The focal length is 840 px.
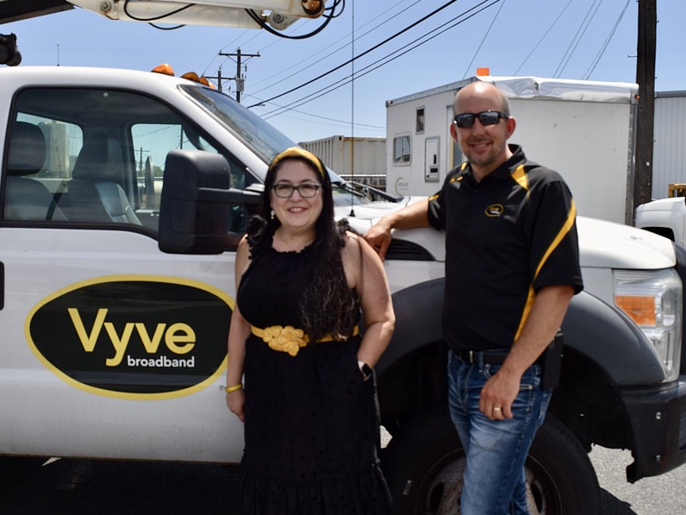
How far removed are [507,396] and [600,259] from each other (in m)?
0.81

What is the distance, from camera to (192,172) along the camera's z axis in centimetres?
270

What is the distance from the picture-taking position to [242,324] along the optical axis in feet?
9.17

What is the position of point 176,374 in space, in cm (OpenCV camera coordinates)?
(-62, 44, 310)

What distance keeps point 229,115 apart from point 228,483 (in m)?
2.09

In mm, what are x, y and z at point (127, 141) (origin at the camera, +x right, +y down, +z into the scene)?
(-847, -458, 3304)

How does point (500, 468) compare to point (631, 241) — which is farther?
point (631, 241)

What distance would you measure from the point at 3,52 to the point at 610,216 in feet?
30.8

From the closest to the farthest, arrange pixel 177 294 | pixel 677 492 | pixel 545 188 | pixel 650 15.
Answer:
pixel 545 188
pixel 177 294
pixel 677 492
pixel 650 15

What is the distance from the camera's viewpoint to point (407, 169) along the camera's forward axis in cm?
1372

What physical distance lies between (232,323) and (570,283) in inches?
43.6

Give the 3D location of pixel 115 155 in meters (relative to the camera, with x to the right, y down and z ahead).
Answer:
(-0.89, -0.40, 3.29)

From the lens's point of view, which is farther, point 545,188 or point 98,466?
point 98,466

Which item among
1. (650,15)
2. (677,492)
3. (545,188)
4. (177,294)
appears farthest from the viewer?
(650,15)

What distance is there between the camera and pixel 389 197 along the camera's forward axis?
406cm

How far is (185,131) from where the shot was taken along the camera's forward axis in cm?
325

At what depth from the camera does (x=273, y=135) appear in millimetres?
3773

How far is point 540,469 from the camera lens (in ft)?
9.97

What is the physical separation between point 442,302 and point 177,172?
1041 mm

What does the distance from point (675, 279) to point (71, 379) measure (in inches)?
89.8

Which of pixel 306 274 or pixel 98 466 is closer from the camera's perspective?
pixel 306 274

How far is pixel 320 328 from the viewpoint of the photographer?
2.62 meters

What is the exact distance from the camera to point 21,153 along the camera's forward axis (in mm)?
3266
